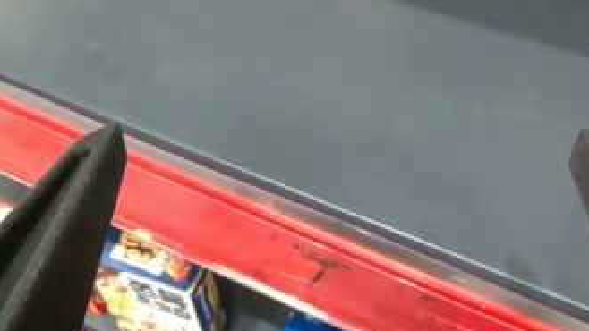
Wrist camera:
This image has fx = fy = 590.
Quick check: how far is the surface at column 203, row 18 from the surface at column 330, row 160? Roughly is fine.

11 cm

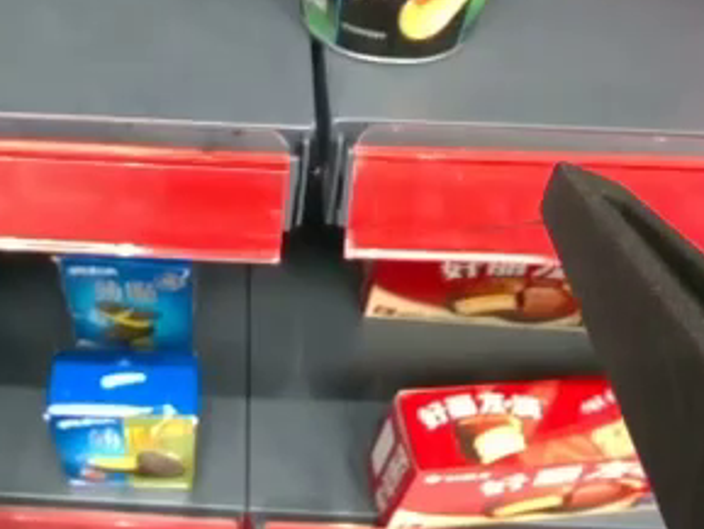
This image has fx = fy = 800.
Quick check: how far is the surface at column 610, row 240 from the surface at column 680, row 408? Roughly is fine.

2 cm

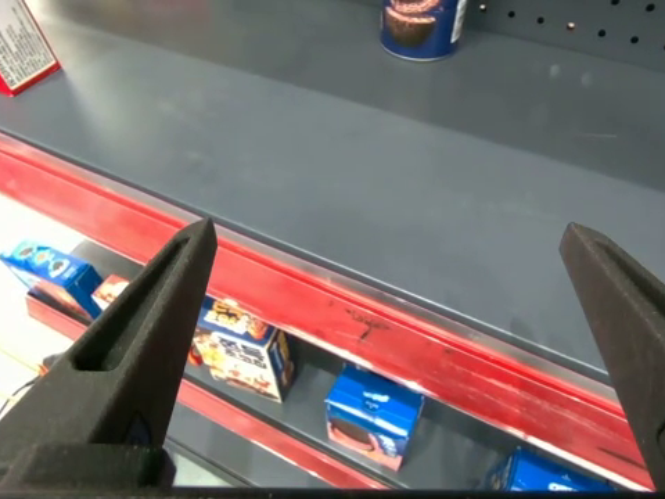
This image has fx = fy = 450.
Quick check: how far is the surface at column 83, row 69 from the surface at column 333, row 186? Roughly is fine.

23 cm

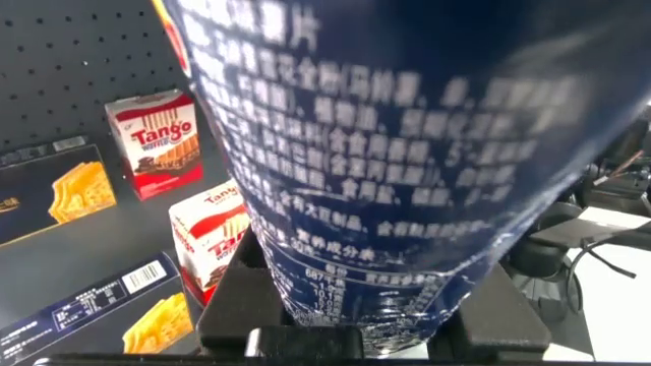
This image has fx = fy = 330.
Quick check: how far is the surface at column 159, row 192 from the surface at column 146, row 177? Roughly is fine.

4 cm

